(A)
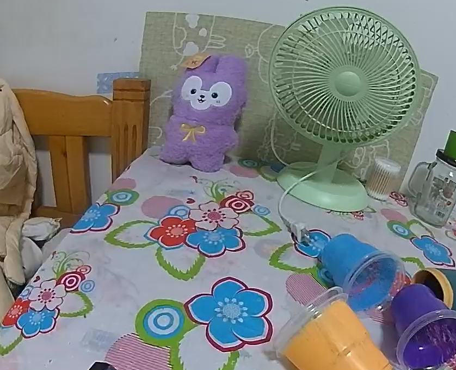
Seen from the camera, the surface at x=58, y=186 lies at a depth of 736 millimeters.
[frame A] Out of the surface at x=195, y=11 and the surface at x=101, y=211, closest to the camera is the surface at x=101, y=211.
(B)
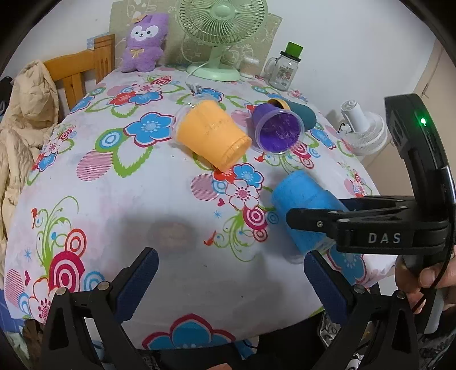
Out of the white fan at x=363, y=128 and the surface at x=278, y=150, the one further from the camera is the white fan at x=363, y=128.
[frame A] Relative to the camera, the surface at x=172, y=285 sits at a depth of 327 millimeters.
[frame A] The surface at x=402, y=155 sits 661 millimeters from the camera.
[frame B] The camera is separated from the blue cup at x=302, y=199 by 155 millimeters.
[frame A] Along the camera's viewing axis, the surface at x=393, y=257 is 303 millimeters out.
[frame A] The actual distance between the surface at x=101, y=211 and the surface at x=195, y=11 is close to 426 millimeters.
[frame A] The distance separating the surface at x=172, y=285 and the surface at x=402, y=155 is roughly 576 millimeters.
